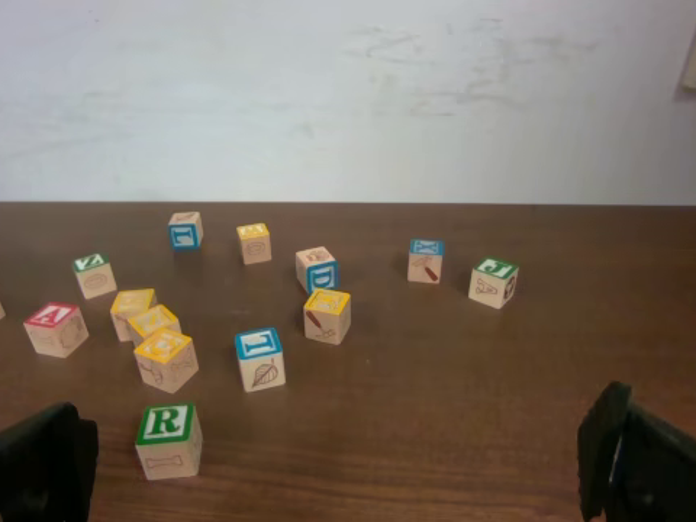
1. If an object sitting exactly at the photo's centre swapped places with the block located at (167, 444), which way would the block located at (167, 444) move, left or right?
right
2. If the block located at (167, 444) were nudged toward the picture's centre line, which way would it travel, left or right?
right
